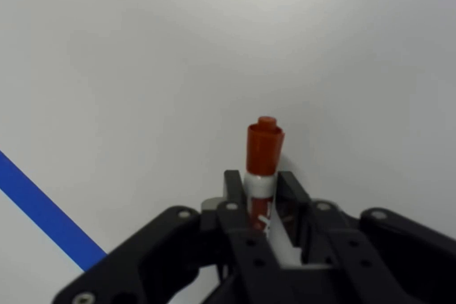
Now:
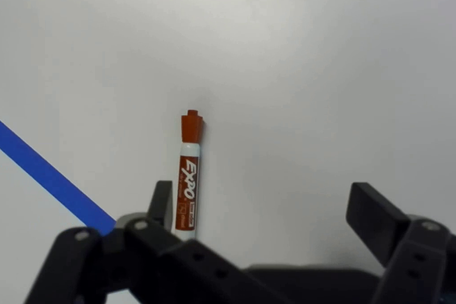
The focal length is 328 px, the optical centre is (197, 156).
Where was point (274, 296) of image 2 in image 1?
on the gripper
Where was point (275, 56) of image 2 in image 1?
[339, 25]
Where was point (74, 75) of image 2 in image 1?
[39, 34]
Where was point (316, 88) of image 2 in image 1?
[398, 81]
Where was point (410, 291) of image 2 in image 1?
on the gripper
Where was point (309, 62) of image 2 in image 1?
[392, 39]
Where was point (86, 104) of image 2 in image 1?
[56, 77]
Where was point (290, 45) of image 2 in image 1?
[364, 9]
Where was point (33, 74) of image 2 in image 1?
out of view
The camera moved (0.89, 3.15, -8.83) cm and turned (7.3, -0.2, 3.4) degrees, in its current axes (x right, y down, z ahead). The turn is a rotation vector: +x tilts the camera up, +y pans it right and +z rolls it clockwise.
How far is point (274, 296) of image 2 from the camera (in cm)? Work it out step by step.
Same point in image 1: it moves with the camera, so can't triangulate
Estimated depth ≈ 7.4 cm
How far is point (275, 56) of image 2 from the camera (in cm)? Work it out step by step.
Same point in image 1: (339, 25)
Lens distortion: small
Corrected for the turn = (339, 25) rotated by (-7.3, 0.2, -3.4) degrees = (328, 63)
Disparity in x = 328 − 275 = 53 px
Pixels from centre = 328 − 197 = 131 px
Depth = (focal length × move right − pixels from centre × move ahead) / disparity = (328 × 0.89 − 131 × (-8.83)) / 53 = (291.92 − (-1156.73)) / 53 = 1448.65 / 53 = 27.3 cm
